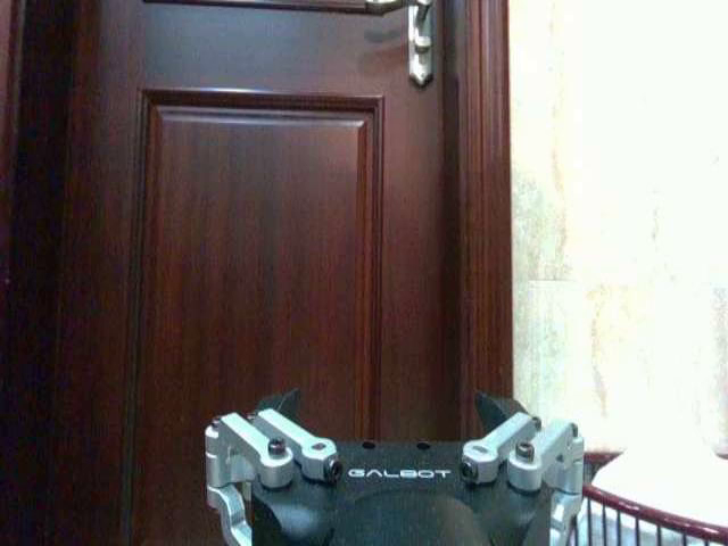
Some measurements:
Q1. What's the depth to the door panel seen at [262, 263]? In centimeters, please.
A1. 63.7 cm.

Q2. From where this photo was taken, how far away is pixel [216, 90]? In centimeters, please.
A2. 65.0 cm.

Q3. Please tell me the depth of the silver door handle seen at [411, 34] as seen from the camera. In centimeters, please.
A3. 67.3 cm.

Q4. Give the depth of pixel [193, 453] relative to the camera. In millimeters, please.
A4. 612 mm.

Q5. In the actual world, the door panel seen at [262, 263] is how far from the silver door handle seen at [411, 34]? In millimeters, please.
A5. 414 mm.

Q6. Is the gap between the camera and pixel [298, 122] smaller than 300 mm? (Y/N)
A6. N.

